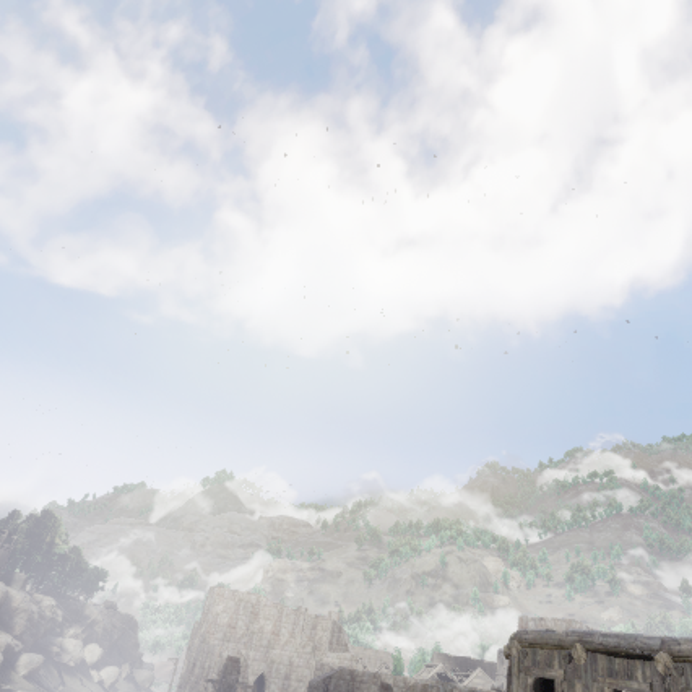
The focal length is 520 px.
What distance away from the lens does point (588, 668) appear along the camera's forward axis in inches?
557

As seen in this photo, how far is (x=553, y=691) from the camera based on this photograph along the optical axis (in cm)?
1624

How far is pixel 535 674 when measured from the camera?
15.3 metres

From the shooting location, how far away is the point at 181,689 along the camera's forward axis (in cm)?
7330

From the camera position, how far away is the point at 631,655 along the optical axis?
13.4 meters

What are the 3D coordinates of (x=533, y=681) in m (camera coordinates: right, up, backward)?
(5.14, -8.84, -15.27)

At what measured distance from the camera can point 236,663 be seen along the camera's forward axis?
5538 cm

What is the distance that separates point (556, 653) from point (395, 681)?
156 feet

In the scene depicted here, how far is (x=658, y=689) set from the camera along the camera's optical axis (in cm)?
1263

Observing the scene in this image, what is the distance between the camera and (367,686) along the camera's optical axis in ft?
180

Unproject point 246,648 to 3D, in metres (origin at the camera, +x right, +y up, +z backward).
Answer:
(-11.94, -36.09, -69.83)

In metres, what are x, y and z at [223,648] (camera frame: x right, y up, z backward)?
(-12.68, -31.06, -60.19)

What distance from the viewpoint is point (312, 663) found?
2850 inches
